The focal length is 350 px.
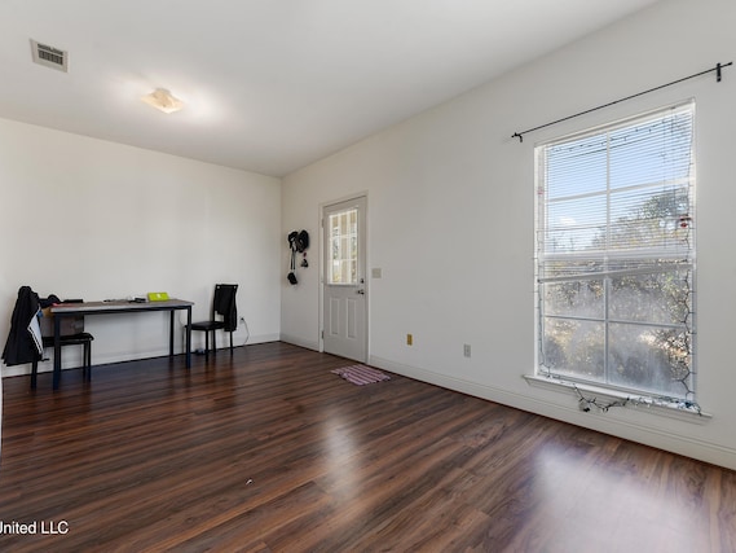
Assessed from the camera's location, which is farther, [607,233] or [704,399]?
[607,233]

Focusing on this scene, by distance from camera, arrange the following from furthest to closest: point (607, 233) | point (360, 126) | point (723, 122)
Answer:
point (360, 126) → point (607, 233) → point (723, 122)

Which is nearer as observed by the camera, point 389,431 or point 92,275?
point 389,431

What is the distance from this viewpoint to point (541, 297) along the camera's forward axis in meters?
2.80

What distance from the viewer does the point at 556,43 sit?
2.59m

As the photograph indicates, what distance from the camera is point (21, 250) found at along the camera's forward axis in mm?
3888

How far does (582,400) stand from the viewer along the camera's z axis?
2.53m

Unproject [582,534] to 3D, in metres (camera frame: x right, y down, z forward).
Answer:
(0.91, 1.09, 1.49)

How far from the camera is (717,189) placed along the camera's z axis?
2.02 m

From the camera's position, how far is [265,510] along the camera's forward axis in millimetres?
1629

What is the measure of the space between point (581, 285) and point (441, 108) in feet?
6.97

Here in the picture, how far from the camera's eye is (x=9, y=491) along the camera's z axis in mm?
1763

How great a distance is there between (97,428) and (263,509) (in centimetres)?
169

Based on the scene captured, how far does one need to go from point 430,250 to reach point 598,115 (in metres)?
1.72

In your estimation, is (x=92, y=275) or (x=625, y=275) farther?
(x=92, y=275)

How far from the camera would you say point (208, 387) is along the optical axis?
135 inches

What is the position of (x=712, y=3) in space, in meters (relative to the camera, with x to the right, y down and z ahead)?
(1.99, -1.58, 2.04)

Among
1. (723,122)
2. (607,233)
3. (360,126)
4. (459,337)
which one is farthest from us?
(360,126)

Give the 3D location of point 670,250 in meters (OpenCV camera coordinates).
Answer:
(1.89, -0.16, 2.20)

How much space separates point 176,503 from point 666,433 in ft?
9.19

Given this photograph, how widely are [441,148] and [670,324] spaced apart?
233 cm

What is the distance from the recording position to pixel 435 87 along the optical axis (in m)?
3.18

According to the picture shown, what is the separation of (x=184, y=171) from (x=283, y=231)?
1669 mm
